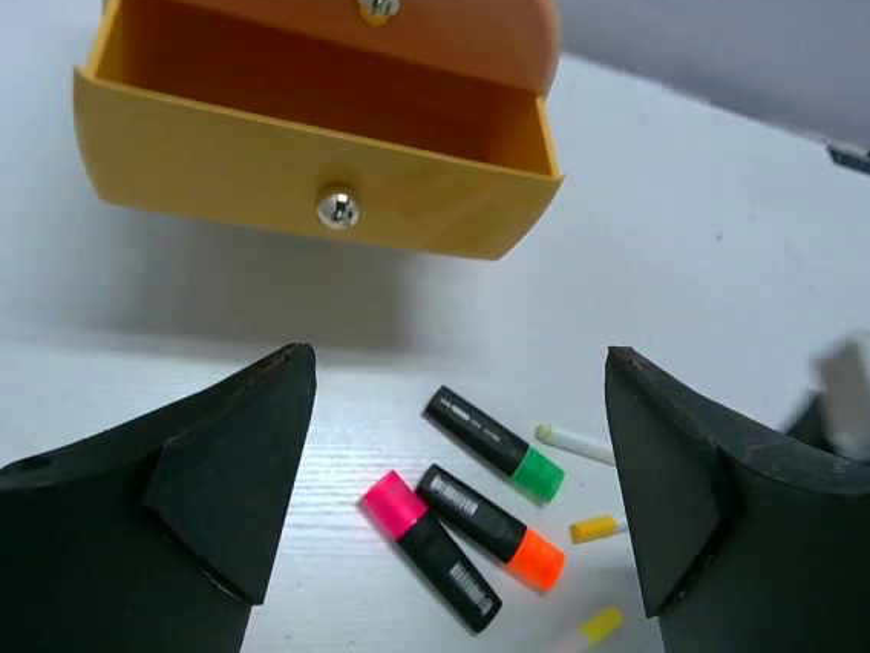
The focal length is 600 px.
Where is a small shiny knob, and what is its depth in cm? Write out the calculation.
Location: (379, 0)
Edges: (357, 0), (399, 0)
Span in pixels = 399 − 357 = 42 px
Physical span ≈ 1.8 cm
Distance = focal length × physical span ÷ span in pixels = 600 × 1.8 ÷ 42 = 25.7 cm
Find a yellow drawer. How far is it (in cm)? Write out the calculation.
Location: (219, 117)
Edges: (76, 84), (548, 204)
Span in pixels = √((548 − 76)² + (204 − 84)²) = 487 px
Physical span ≈ 21.7 cm
Distance = focal length × physical span ÷ span in pixels = 600 × 21.7 ÷ 487 = 26.7 cm
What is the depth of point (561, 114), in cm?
63.2
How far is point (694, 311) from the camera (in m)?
0.565
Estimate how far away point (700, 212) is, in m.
0.646
